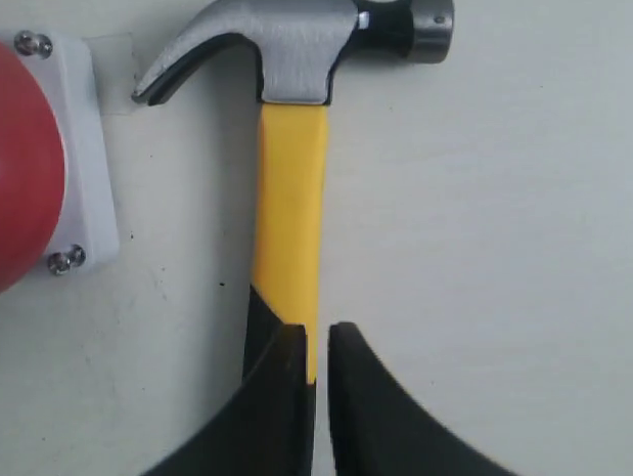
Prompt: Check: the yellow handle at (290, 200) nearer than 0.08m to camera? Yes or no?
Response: No

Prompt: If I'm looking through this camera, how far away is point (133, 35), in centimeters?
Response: The depth of point (133, 35) is 19.4cm.

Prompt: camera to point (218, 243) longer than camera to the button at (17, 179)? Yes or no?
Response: Yes

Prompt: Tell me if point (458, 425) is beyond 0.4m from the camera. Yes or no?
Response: No

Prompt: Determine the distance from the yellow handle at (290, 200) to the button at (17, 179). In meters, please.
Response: The button at (17, 179) lies at a distance from the yellow handle at (290, 200) of about 0.084m.

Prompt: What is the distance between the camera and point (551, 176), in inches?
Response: Seen from the camera, point (551, 176) lies at a depth of 7.8in.

